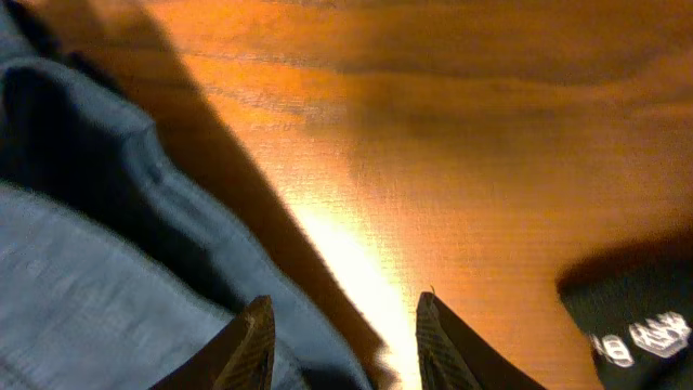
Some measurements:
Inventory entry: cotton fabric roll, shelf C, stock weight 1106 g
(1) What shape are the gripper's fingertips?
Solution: Tapered, narrowing to points
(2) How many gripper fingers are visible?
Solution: Two
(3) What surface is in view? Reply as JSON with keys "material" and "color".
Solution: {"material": "wood", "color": "orange-brown"}
(4) How far in front of the end effector tip, along its axis, is the blue cloth seen at (88,293)? Round it.
Solution: 5 centimeters
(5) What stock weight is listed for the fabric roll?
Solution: 1106 g
